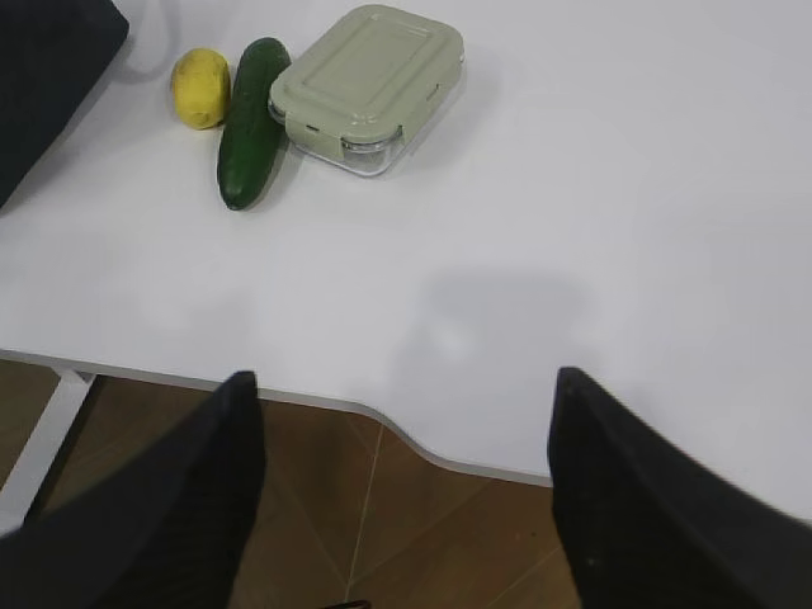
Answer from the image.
For the fingers to line up with the lemon, the hand should shift six inches to the left.
